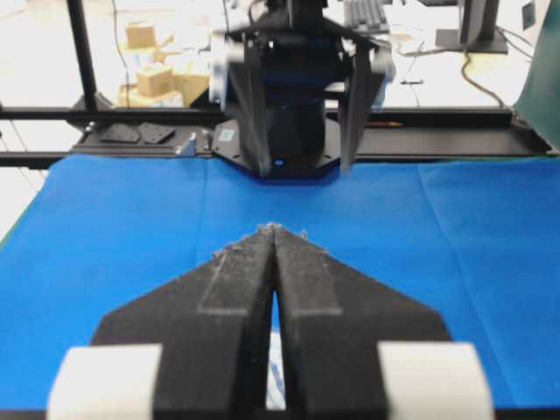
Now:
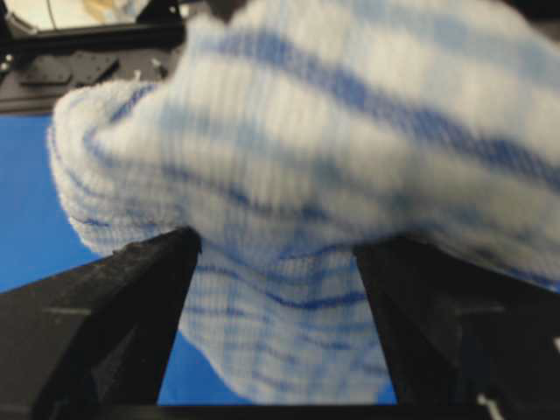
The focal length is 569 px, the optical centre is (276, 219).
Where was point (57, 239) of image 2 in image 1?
[130, 235]
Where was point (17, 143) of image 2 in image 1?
[99, 177]
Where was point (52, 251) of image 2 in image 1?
[127, 242]
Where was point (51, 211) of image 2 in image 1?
[125, 218]
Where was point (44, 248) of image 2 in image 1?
[121, 239]
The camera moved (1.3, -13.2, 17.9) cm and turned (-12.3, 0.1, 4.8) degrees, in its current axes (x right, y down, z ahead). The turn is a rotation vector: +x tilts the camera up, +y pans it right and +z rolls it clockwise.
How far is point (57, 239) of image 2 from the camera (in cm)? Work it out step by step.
Same point in image 1: (130, 235)
Lens distortion: small
With the camera's turn undone = (130, 235) rotated by (12.3, -0.1, -4.8) degrees = (123, 124)
Disparity in y = 124 - 239 = -115 px
Pixels from centre = 124 - 219 = -95 px
Depth = (focal length * move down - pixels from centre * move ahead) / disparity = (569 * (-13.2) - (-95) * 17.9) / (-115) = (-7510.8 - (-1700.5)) / (-115) = -5810.3 / (-115) = 50.5 cm
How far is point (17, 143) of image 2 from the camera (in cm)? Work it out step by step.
Same point in image 1: (99, 177)
Lens distortion: small
With the camera's turn undone = (99, 177) rotated by (12.3, -0.1, -4.8) degrees = (83, 66)
Disparity in y = 66 - 143 = -77 px
Pixels from centre = 66 - 219 = -153 px
Depth = (focal length * move down - pixels from centre * move ahead) / disparity = (569 * (-13.2) - (-153) * 17.9) / (-77) = (-7510.8 - (-2738.7)) / (-77) = -4772.1 / (-77) = 62.0 cm
